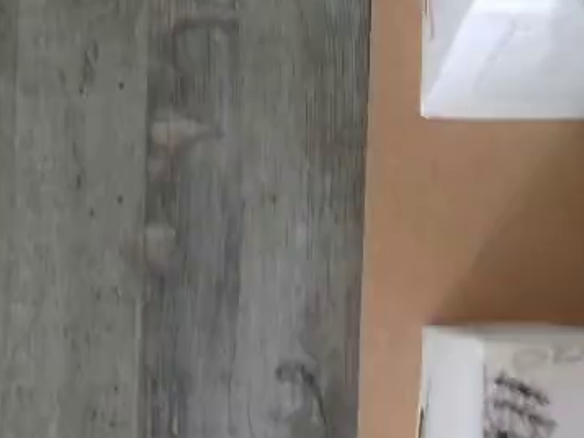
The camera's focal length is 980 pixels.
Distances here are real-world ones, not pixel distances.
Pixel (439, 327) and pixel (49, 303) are 7 in apart.
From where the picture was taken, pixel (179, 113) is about 17 in away.
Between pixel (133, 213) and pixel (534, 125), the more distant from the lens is pixel (133, 213).
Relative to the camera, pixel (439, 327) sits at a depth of 13 in.
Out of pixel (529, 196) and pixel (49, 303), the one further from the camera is pixel (49, 303).
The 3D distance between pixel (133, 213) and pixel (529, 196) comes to 7 in.
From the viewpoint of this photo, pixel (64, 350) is 17 in away.
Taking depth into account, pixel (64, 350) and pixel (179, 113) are 4 in apart.
